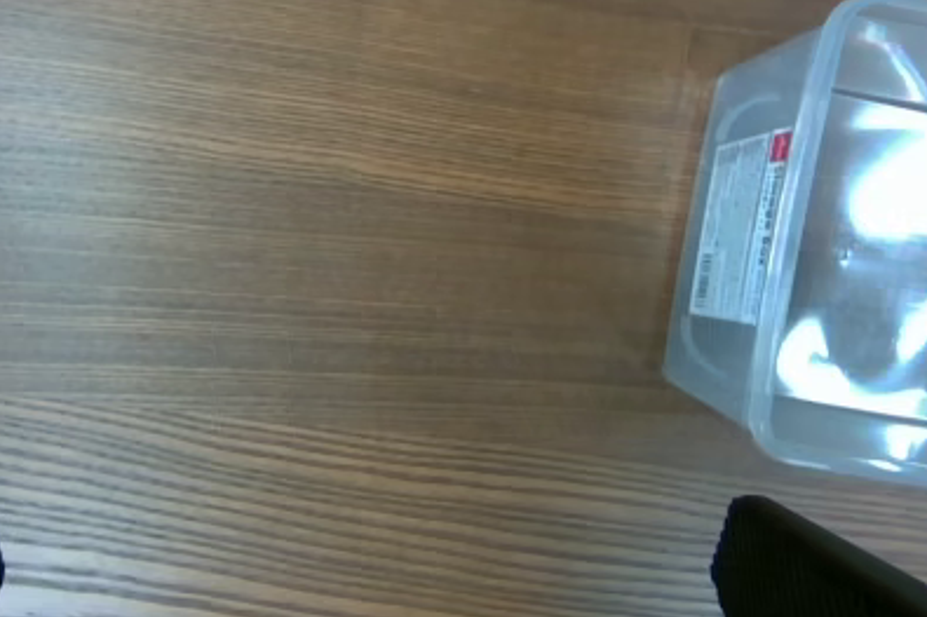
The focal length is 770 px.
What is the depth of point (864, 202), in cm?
39.2
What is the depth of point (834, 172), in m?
0.39
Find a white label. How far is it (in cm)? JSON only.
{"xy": [749, 165], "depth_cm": 33.3}
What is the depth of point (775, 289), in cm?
29.1
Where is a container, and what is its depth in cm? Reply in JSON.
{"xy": [890, 322], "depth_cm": 39.8}
